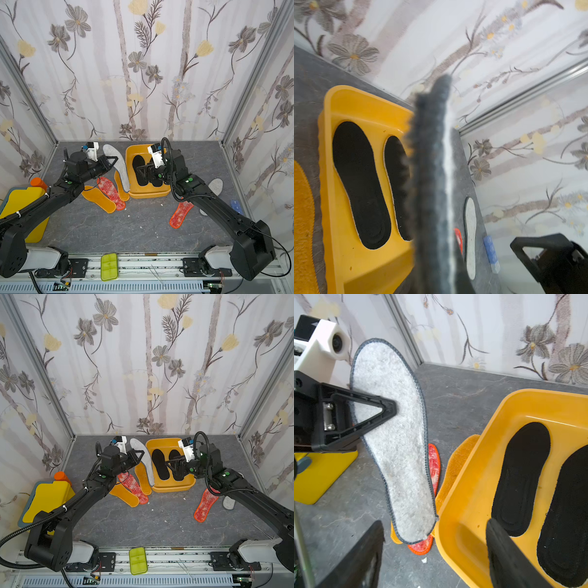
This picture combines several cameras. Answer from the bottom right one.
Is the shallow yellow-orange plastic storage box at pixel 467,497 inside 0.2 m of the manipulator's finger tips?
Answer:
no
